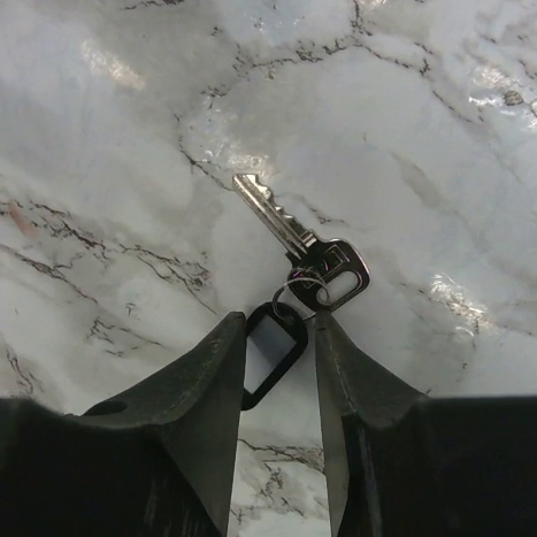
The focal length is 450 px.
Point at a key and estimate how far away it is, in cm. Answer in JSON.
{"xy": [323, 260], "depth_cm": 14.4}
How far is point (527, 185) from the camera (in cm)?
12.5
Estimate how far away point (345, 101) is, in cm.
12.5
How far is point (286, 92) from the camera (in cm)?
12.6
